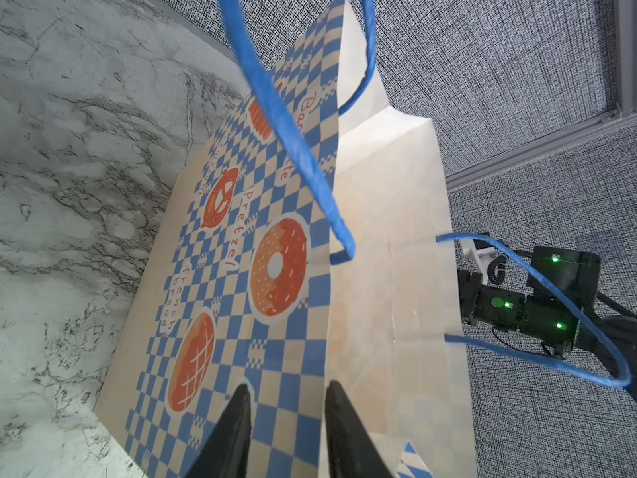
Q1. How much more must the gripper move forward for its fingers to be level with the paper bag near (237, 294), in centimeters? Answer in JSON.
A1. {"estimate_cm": 4.3}

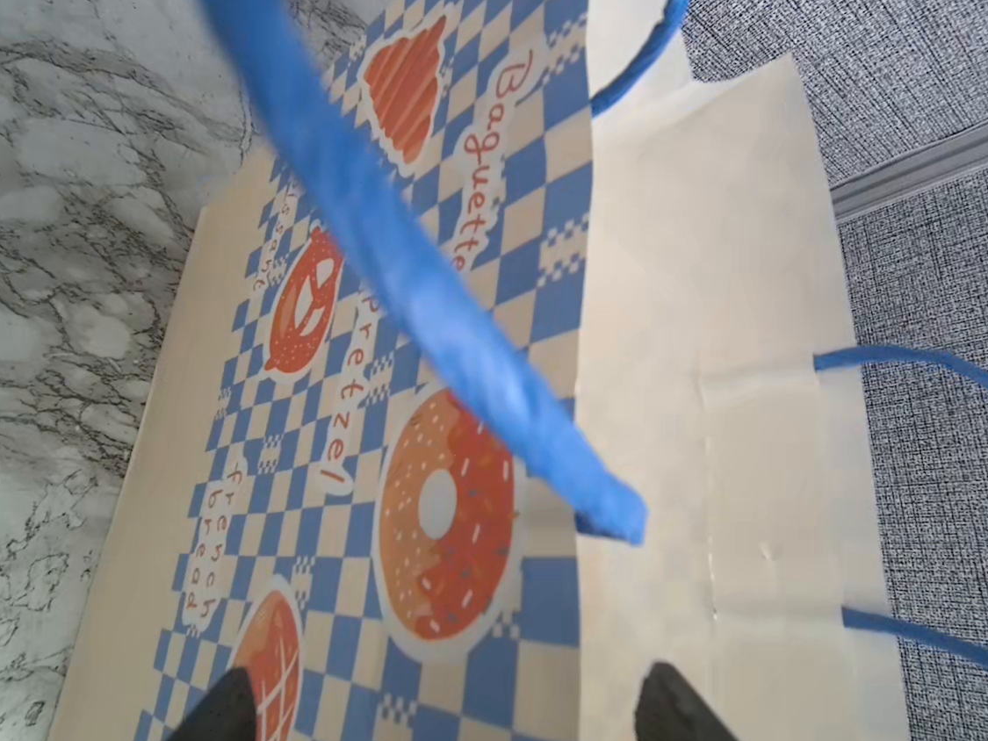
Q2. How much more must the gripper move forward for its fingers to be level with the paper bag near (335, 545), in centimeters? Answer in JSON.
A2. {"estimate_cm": 4.3}

